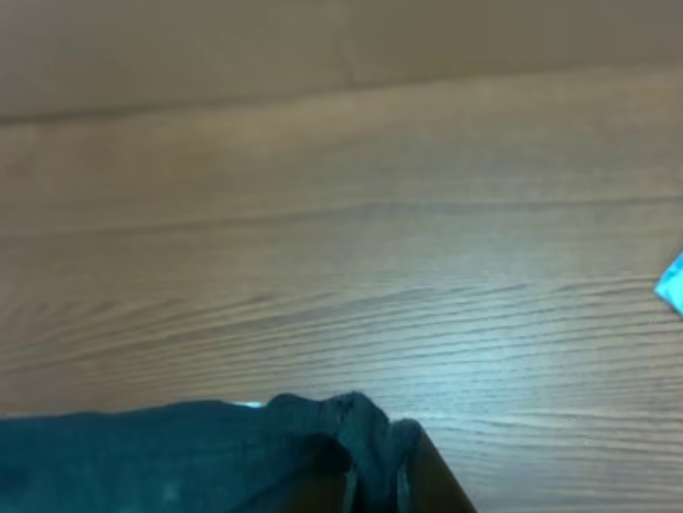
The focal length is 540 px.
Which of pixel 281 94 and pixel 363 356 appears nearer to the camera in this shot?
pixel 363 356

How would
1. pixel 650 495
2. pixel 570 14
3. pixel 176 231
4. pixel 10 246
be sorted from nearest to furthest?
1. pixel 650 495
2. pixel 570 14
3. pixel 176 231
4. pixel 10 246

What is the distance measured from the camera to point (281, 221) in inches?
24.12

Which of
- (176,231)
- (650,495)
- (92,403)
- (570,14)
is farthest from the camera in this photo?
(176,231)

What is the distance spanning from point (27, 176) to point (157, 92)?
0.210 metres

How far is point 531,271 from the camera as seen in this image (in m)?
0.528

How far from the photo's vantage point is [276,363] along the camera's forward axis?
21.94 inches

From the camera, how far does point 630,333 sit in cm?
48.7

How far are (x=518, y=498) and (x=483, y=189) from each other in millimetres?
302

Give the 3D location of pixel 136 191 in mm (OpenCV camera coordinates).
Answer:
(-248, -80, 674)

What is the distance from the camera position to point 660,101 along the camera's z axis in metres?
0.557

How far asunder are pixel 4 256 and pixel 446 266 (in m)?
0.536

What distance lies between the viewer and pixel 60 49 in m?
0.611

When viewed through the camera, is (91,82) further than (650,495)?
Yes

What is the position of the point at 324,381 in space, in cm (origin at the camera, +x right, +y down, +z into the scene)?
(-1.5, 12.3, 53.9)

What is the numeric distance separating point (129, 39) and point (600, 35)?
1.635ft

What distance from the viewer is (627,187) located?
0.534m

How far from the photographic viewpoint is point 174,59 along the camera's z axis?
0.617m

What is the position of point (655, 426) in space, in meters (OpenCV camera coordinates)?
(0.275, 0.149, 0.456)

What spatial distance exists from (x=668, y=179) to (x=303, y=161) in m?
0.393

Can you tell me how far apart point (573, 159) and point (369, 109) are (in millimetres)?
238

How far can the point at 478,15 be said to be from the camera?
0.528m

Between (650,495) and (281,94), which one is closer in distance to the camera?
(650,495)
